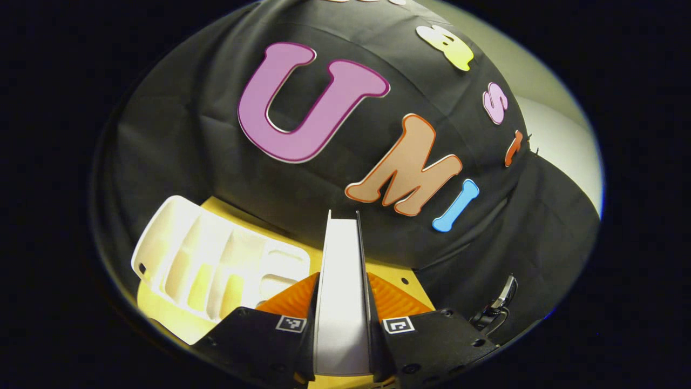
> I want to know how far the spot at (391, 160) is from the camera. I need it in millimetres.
421 mm
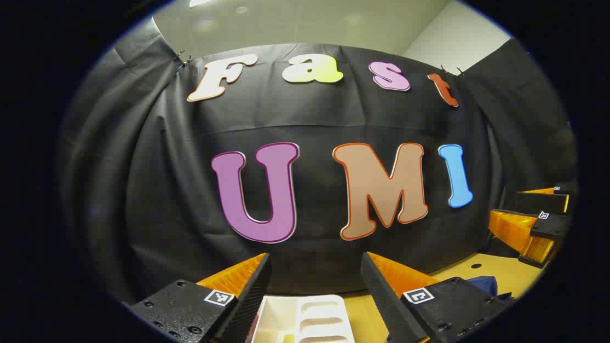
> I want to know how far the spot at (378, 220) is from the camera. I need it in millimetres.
473 mm
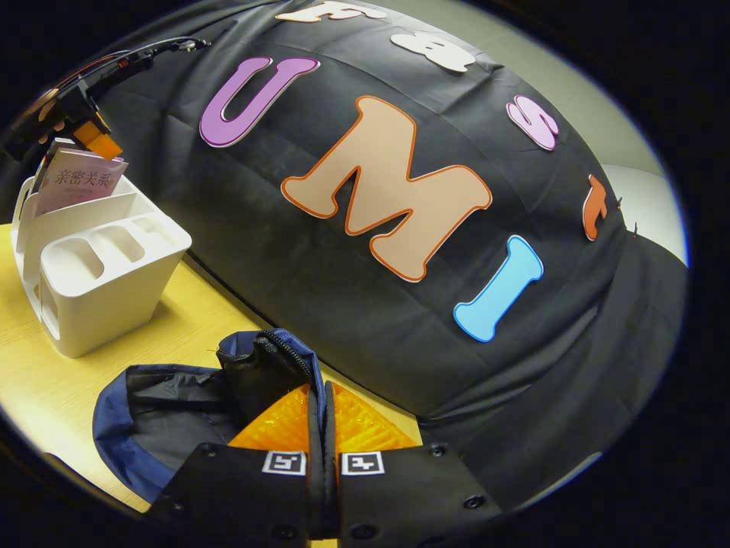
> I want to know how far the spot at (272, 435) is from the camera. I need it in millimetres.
74 mm
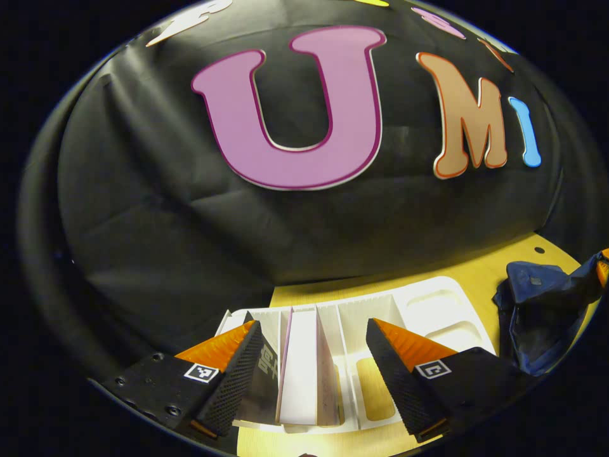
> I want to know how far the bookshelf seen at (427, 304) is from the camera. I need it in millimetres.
223 mm
